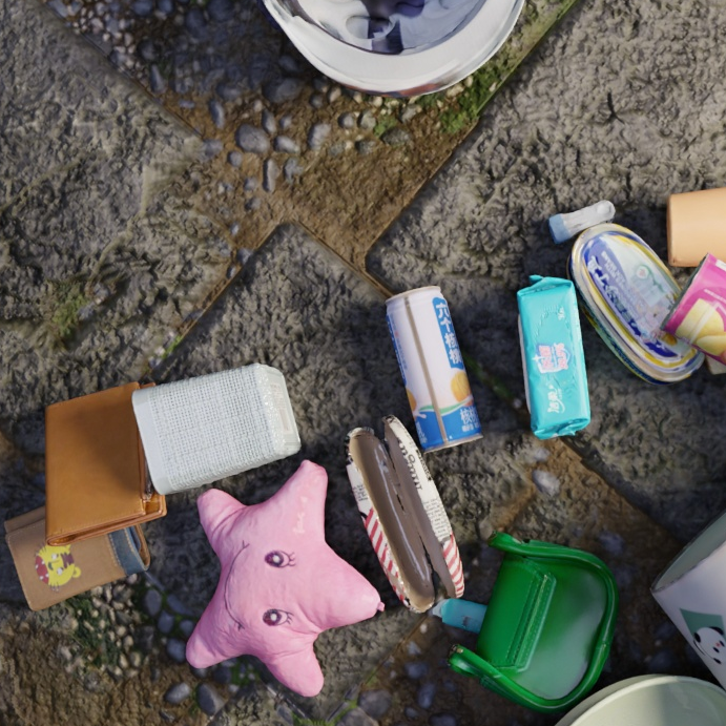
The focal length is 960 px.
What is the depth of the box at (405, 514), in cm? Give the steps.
Opposite edges: (363, 427), (430, 609)
True size: about 16.3 cm
Apparent size = sqrt((430 - 363)^2 + (609 - 427)^2) = 194 px
Depth = focal length * true size / apparent size = 960 * 16.3 / 194 = 80.7 cm
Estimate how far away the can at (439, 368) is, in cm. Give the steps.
Opposite edges: (410, 289), (451, 447)
True size: about 13.8 cm
Apparent size = sqrt((451 - 410)^2 + (447 - 289)^2) = 163 px
Depth = focal length * true size / apparent size = 960 * 13.8 / 163 = 81.3 cm
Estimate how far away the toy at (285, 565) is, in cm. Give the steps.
Opposite edges: (303, 461), (303, 696)
True size: about 19.7 cm
Apparent size = 696 - 461 = 235 px
Depth = focal length * true size / apparent size = 960 * 19.7 / 235 = 80.5 cm
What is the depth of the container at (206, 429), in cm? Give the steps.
Opposite edges: (141, 445), (292, 408)
True size: about 13.2 cm
Apparent size = sqrt((292 - 141)^2 + (445 - 408)^2) = 155 px
Depth = focal length * true size / apparent size = 960 * 13.2 / 155 = 81.8 cm
